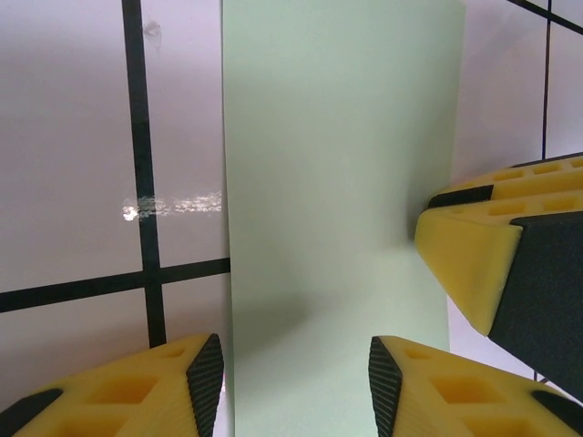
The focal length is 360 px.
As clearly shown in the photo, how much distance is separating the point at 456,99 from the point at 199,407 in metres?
0.142

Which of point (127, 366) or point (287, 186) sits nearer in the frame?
point (127, 366)

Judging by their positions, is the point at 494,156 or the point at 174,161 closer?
the point at 174,161

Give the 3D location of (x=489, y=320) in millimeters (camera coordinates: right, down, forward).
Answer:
(56, 28, 100)

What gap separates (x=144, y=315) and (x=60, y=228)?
0.027 meters

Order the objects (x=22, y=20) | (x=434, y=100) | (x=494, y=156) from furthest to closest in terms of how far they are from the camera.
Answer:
1. (x=494, y=156)
2. (x=434, y=100)
3. (x=22, y=20)

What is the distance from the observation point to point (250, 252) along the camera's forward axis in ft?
0.325

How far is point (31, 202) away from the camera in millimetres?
72

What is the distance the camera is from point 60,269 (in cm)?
7.5

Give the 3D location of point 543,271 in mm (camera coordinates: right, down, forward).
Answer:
(62, 13, 88)

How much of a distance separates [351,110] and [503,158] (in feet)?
0.314

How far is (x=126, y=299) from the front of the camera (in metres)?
0.083

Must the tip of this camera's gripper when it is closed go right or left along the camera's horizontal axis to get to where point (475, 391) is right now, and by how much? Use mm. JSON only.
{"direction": "right", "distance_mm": 34}

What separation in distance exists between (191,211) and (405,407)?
2.49 inches

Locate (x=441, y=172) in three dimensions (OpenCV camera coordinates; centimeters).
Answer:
(6.0, -1.9, 14.2)

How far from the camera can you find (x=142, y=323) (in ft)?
0.279

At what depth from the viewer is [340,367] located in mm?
120

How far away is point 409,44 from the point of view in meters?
0.127

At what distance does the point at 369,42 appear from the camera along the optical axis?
0.117 m

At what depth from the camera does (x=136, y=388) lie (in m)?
0.071

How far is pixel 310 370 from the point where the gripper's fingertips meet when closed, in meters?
0.024

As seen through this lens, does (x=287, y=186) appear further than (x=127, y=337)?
Yes

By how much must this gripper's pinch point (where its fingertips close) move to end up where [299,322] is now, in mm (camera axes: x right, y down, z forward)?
(1, -3, 16)

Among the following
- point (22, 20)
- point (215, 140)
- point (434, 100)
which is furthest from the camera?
point (434, 100)

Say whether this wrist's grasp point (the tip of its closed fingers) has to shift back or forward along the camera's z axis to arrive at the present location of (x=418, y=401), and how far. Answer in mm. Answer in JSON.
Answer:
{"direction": "back", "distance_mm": 33}

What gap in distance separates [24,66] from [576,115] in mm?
260
